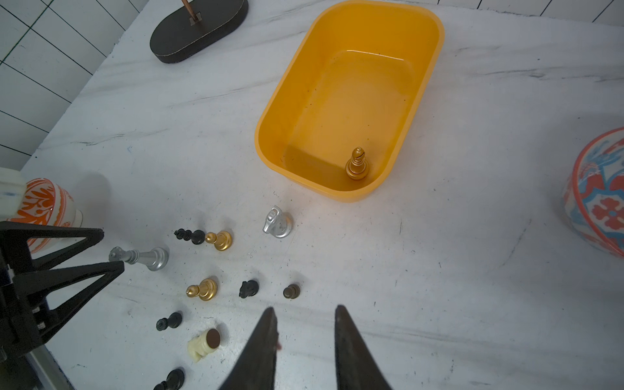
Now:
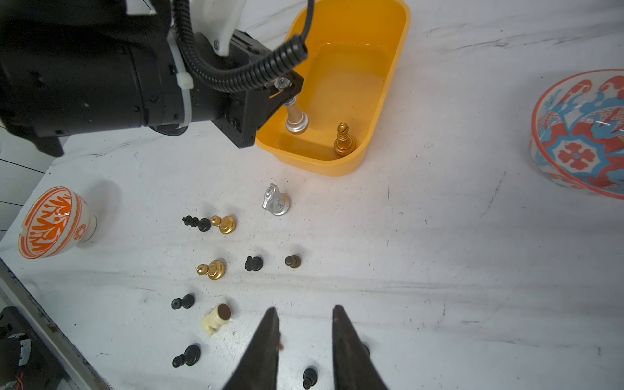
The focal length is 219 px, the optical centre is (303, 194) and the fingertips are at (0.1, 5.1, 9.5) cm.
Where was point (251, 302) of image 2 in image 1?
[243, 329]
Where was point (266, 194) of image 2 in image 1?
[268, 217]
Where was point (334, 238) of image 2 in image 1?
[338, 270]
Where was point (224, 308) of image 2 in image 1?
[213, 335]
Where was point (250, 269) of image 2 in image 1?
[244, 295]
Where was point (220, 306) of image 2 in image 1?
[209, 332]
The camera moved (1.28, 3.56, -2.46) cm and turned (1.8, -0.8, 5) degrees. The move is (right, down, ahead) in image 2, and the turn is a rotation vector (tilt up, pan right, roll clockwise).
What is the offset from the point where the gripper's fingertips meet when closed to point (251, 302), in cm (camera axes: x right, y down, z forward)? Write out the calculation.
In image 1: (243, 329)
Lens distortion: small
With the camera's turn undone = (243, 329) rotated by (-1.8, 0.8, -5) degrees = (258, 343)
Parallax in y = 343 - 302 = 41 px
Pixels from centre = 343 - 194 = 149 px
Depth = (focal length * move down - pixels from centre * move ahead) / parallax = (219 * 3.56 - 149 * (-2.46)) / 41 = (779.64 - (-366.54)) / 41 = 1146.18 / 41 = 28.0 cm
Right of the camera ~ -6.7 cm
Down from the camera ~ 12.8 cm
Offset = (right, down, depth) - fingertips = (-6.7, 12.8, 28.0) - (0.1, 5.1, 9.5) = (-6.8, 7.7, 18.5) cm
Between the fingers? no
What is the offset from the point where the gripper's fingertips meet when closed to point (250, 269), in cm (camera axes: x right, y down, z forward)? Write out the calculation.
In image 1: (244, 295)
Lens distortion: small
With the camera's turn undone = (244, 295) rotated by (-1.8, 0.8, -5) degrees = (256, 308)
Parallax in y = 308 - 269 = 39 px
Pixels from centre = 308 - 194 = 114 px
Depth = (focal length * move down - pixels from centre * move ahead) / parallax = (219 * 3.56 - 114 * (-2.46)) / 39 = (779.64 - (-280.44)) / 39 = 1060.08 / 39 = 27.2 cm
Right of the camera ~ -6.6 cm
Down from the camera ~ 8.7 cm
Offset = (right, down, depth) - fingertips = (-6.6, 8.7, 27.2) - (0.1, 5.1, 9.5) = (-6.7, 3.6, 17.7) cm
Between the fingers? no
